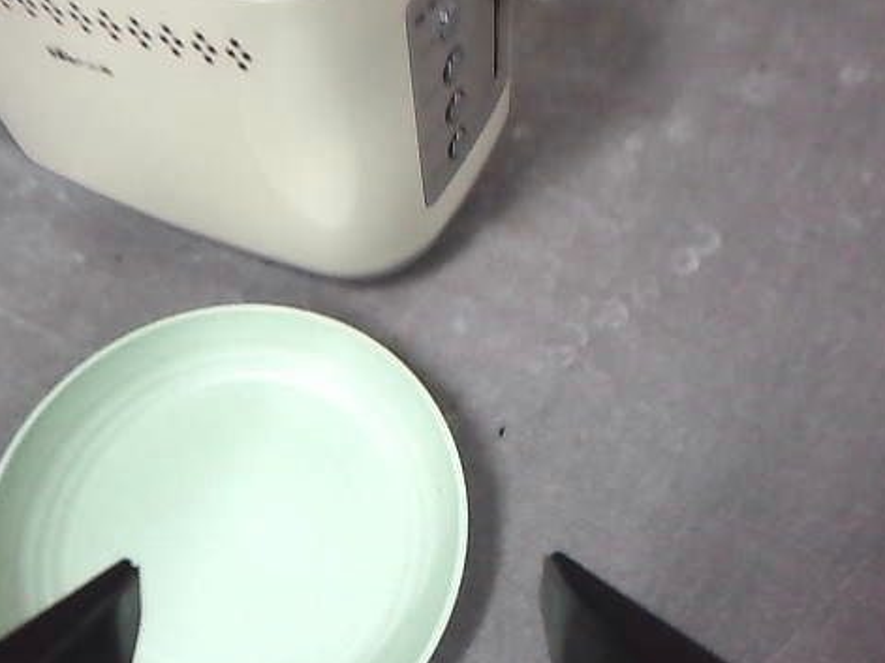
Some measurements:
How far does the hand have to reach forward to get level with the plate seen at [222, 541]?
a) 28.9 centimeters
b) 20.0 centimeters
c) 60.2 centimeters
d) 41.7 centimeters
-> b) 20.0 centimeters
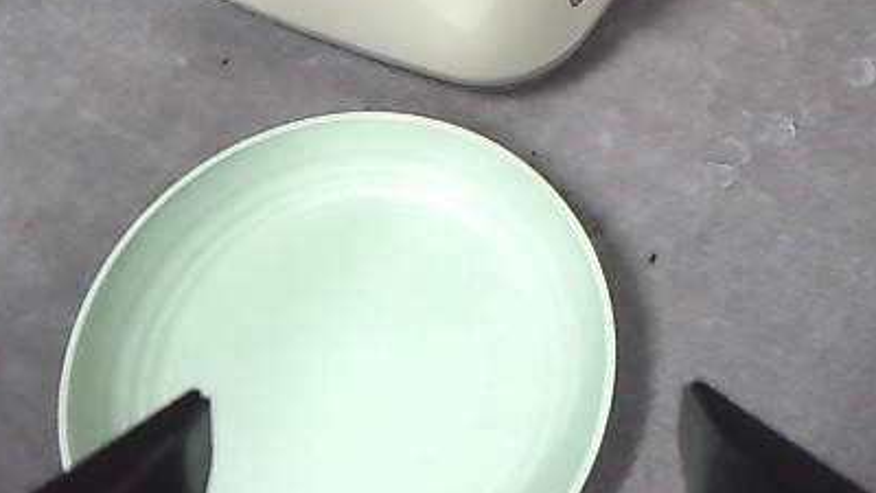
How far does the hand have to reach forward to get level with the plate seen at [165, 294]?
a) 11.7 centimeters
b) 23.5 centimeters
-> b) 23.5 centimeters
